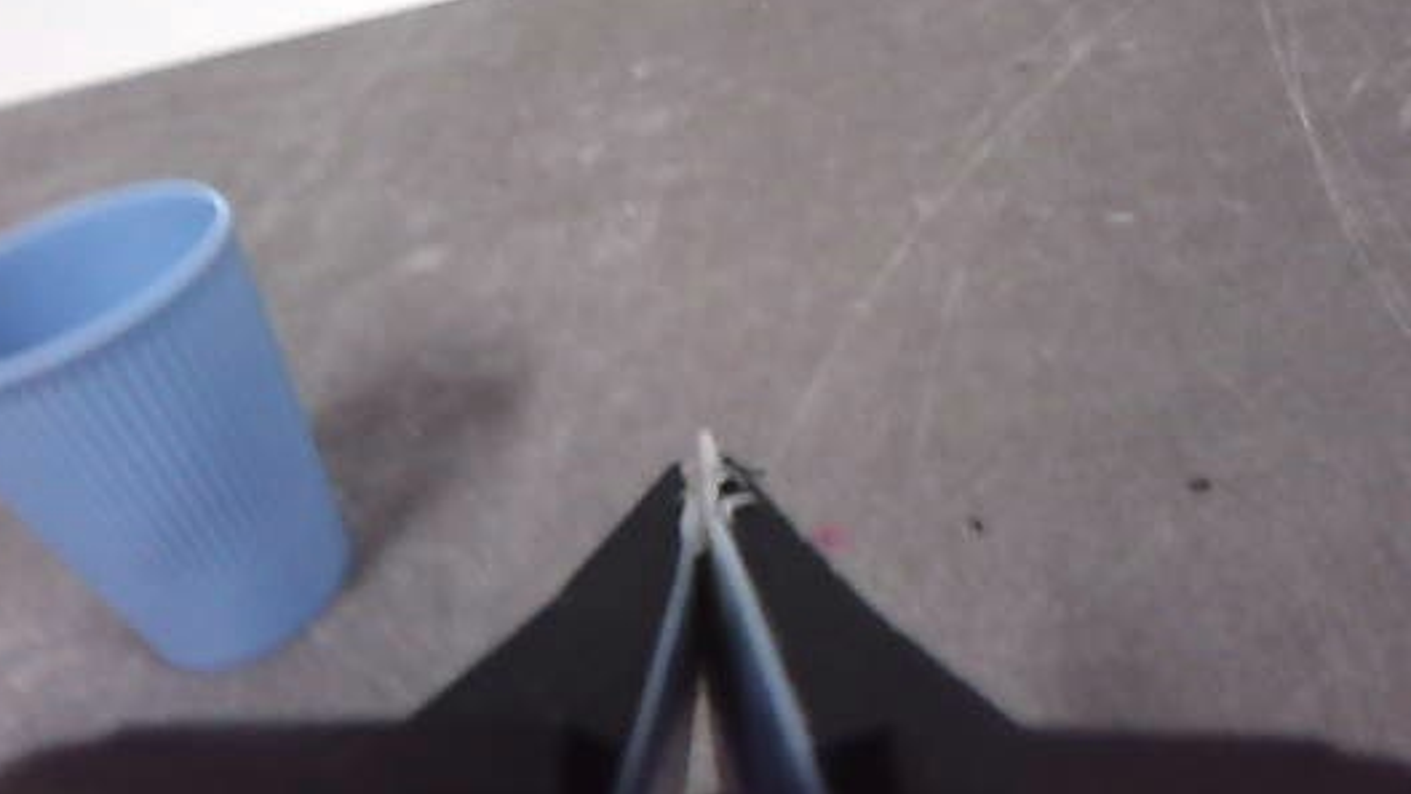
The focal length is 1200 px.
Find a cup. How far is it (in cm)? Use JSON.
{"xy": [132, 421], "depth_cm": 27.0}
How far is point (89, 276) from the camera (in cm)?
32.3
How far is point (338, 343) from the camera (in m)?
0.443
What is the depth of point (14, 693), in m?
0.329
